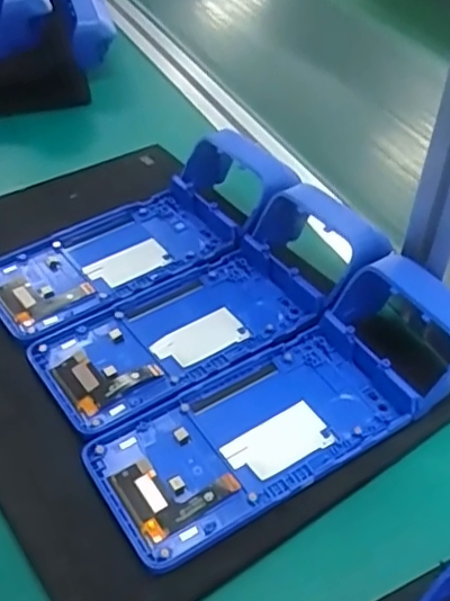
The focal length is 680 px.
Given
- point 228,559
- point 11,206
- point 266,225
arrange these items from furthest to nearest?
point 11,206 > point 266,225 > point 228,559

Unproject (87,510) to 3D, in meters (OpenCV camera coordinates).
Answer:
(-0.070, 0.106, 0.337)

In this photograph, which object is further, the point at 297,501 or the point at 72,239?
the point at 72,239

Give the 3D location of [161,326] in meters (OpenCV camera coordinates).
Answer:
(-0.040, 0.017, 0.420)

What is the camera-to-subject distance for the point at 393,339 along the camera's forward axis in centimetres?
45.2

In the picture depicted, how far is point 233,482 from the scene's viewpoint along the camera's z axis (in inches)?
13.24

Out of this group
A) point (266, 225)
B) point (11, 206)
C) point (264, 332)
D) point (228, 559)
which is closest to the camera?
point (228, 559)

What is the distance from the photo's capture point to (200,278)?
1.480 ft

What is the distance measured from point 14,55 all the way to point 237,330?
1.215ft

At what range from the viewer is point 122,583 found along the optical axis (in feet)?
1.000

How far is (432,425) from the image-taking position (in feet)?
1.235

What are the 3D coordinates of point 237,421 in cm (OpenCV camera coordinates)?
(0.7, 6.6, 36.5)

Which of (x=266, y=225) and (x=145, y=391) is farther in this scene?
(x=266, y=225)

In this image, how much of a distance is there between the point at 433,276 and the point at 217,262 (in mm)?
143

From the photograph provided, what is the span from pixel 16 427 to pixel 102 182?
24.8 cm

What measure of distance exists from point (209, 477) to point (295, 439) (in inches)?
2.00

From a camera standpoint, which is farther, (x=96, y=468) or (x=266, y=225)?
(x=266, y=225)

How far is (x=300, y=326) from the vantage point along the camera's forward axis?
1.352 ft

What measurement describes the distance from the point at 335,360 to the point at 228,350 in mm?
63

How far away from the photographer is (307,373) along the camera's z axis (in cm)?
39.1

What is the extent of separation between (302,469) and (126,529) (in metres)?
0.092

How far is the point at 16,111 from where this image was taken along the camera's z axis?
2.125 ft

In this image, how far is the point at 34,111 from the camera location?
650 millimetres
